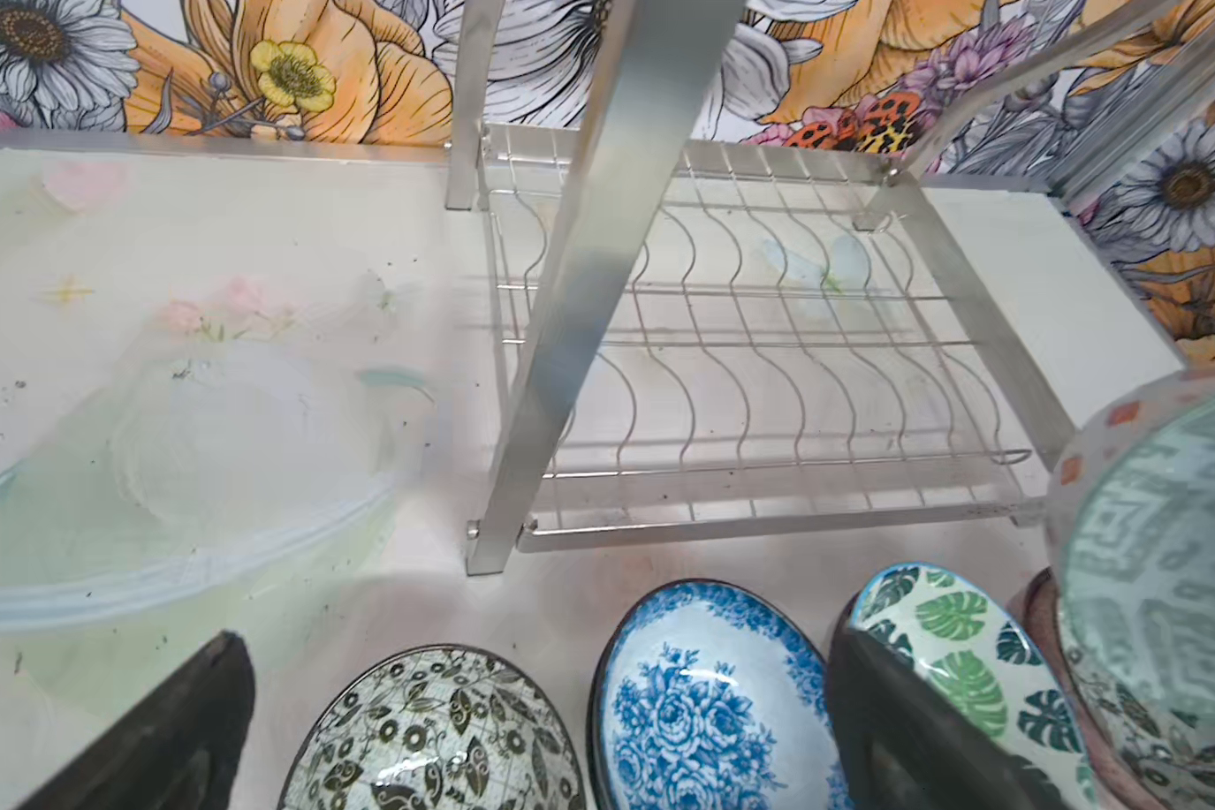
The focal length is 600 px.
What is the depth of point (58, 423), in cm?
33.3
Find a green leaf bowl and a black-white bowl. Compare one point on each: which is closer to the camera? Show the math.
Green leaf bowl: at (975, 648), depth ≈ 30.8 cm
Black-white bowl: at (434, 776), depth ≈ 27.4 cm
Compare the depths: 27.4 < 30.8
Answer: black-white bowl
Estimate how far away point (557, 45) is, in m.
0.480
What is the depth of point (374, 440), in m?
0.362
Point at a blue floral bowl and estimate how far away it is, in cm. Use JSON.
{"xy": [699, 730], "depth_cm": 28.4}
